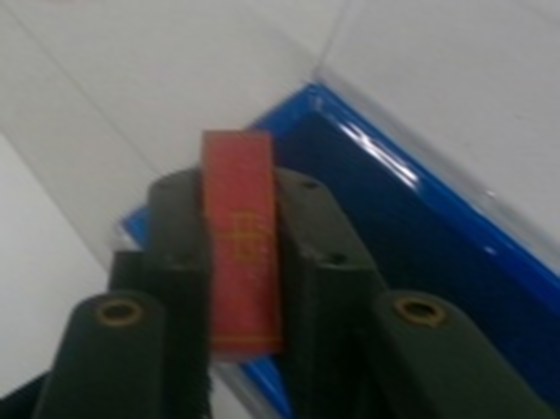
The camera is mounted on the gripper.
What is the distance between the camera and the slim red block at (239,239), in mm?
The camera is 91 millimetres from the slim red block at (239,239).
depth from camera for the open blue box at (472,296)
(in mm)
Roughly 172 millimetres.
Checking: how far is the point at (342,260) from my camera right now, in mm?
Roughly 81 millimetres from the viewpoint.
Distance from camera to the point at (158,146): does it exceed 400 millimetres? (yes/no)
no
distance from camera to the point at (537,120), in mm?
Roughly 218 millimetres.
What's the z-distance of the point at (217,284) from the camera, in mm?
88 millimetres.
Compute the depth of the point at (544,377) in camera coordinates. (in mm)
About 164 millimetres from the camera.
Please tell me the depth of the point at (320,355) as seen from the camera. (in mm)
Looks like 79 millimetres.
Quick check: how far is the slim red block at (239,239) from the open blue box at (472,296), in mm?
About 101 millimetres apart.
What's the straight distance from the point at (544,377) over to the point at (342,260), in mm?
Roughly 107 millimetres.
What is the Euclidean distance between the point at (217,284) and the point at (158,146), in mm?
Looks like 129 millimetres.
